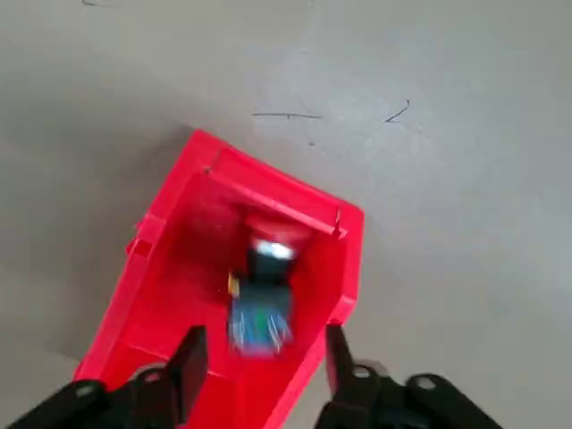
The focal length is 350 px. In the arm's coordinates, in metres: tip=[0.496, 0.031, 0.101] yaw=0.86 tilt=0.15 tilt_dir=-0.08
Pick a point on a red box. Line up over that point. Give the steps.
Red box: pixel (183, 250)
Where the gripper would land: (264, 274)
Offset right in the picture ≈ -0.053 m
Offset up in the picture ≈ 0.012 m
Picture right, in the arm's axes = (cos(yaw), sin(yaw)) = (cos(0.86), sin(0.86)) = (0.652, 0.758)
Picture up, in the arm's axes = (-sin(yaw), cos(yaw)) = (-0.758, 0.652)
Move = offset right × picture right + offset up × picture up = -0.053 × (0.652, 0.758) + 0.012 × (-0.758, 0.652) = (-0.044, -0.032) m
Goal = tip + move = (0.496, 0.031) + (-0.044, -0.032) = (0.452, -0.001) m
Length of the move = √((-0.044)² + (-0.032)²) = 0.054 m
Lined up before the move (within 0.02 m)? 0.054 ≥ 0.02, so no
